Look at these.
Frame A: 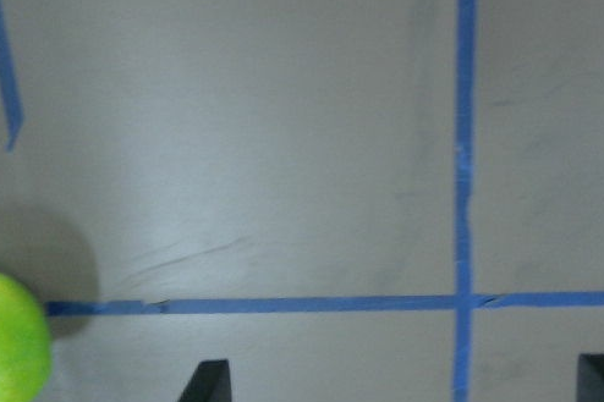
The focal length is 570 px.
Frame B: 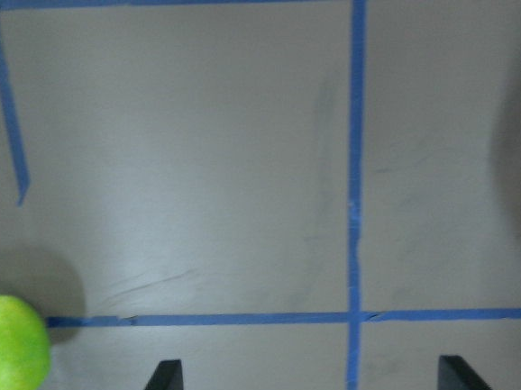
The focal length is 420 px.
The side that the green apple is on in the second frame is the left.
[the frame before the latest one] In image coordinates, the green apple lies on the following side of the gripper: left.
